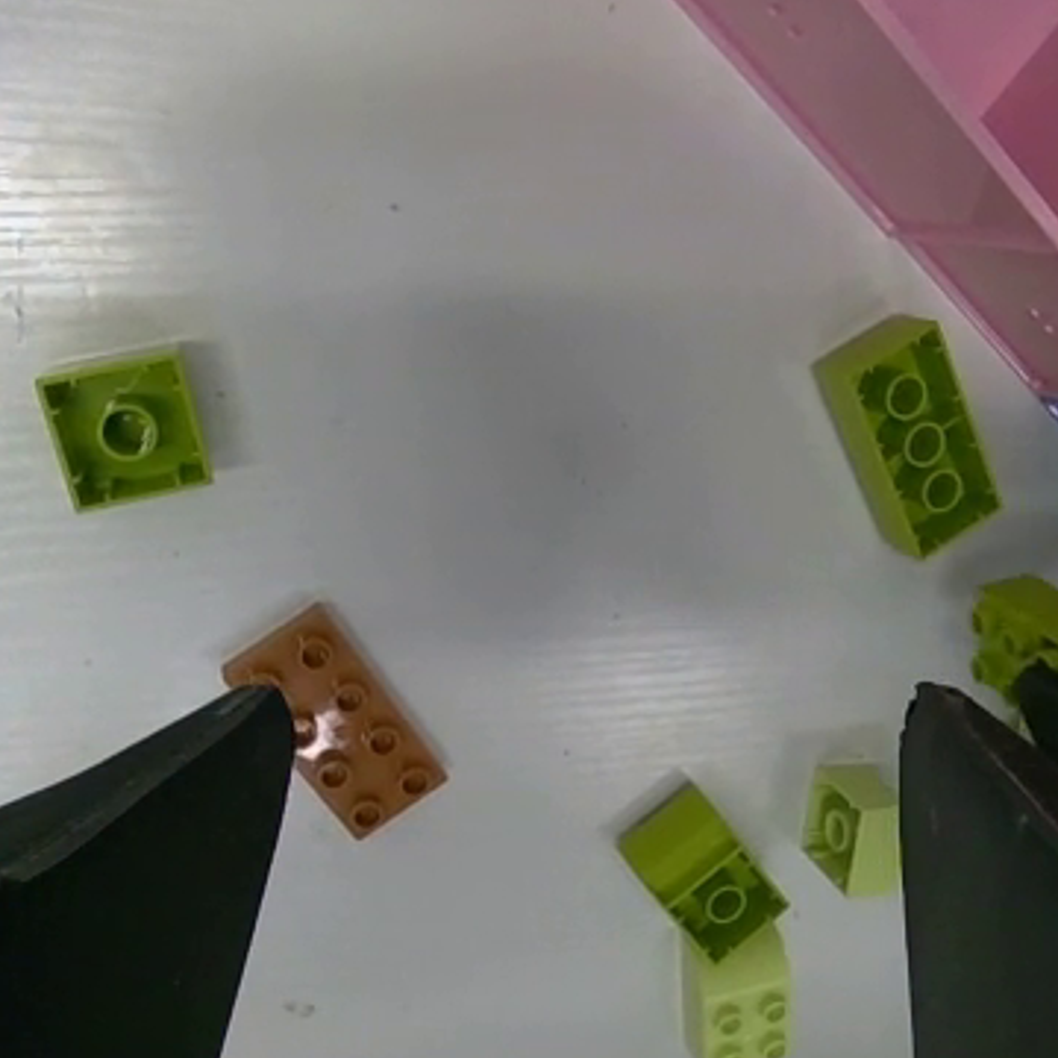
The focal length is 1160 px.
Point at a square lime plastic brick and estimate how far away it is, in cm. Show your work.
Position in the image: (121, 418)
Edge pixels: (107, 359), (142, 499)
Span in pixels = sqrt((142 - 107)^2 + (499 - 359)^2) = 144 px
True span ≈ 3.4 cm
Distance from the camera = focal length * true span / span in pixels = 1160 * 3.4 / 144 = 27.4 cm
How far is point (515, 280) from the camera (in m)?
0.302
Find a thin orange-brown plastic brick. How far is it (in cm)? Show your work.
Position in the image: (365, 756)
Edge pixels: (270, 636), (401, 810)
Span in pixels = sqrt((401 - 270)^2 + (810 - 636)^2) = 218 px
True span ≈ 6.3 cm
Distance from the camera = focal length * true span / span in pixels = 1160 * 6.3 / 218 = 33.5 cm
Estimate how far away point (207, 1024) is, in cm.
12.6
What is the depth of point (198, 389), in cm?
28.6
